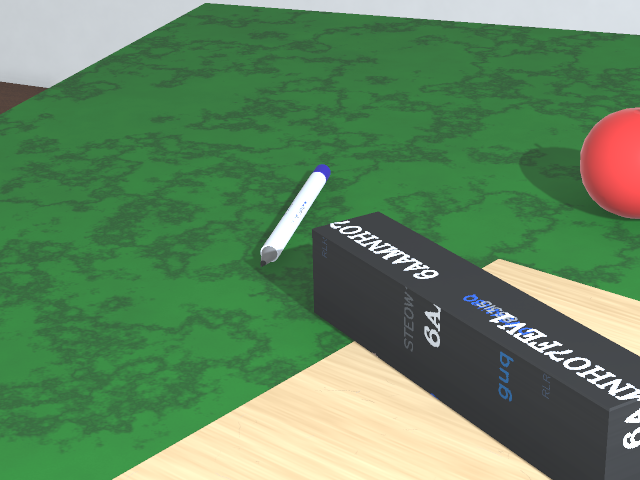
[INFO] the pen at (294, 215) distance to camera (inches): 31.8
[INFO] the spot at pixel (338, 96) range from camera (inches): 41.2
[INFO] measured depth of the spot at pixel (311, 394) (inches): 24.9
